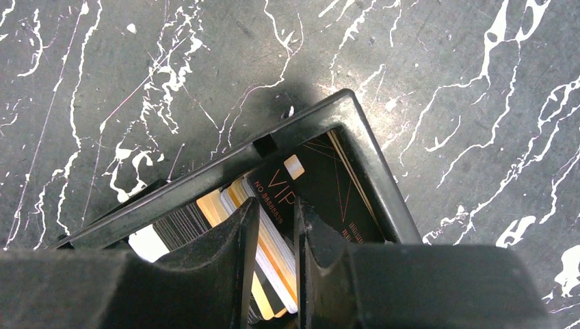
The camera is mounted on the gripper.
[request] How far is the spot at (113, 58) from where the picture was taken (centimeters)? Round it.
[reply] around 17 cm
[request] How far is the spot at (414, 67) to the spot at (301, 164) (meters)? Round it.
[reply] around 0.09 m
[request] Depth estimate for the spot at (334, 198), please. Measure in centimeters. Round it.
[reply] around 15 cm
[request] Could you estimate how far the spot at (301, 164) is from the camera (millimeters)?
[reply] around 142 mm
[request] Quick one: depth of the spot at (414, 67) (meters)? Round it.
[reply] around 0.17 m
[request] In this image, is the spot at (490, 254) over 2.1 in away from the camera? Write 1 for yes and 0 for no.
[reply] 0
